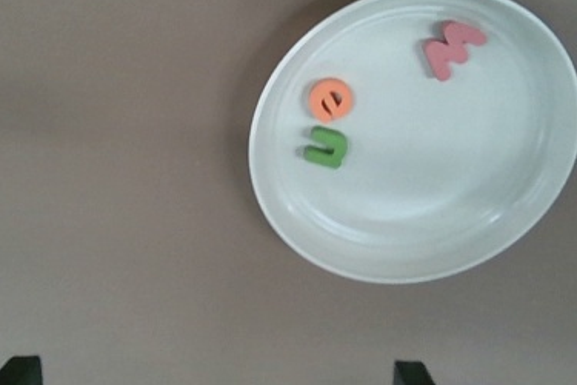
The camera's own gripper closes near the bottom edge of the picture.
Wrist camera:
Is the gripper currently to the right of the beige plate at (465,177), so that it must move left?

no

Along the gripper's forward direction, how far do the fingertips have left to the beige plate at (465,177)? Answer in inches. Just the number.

8.9

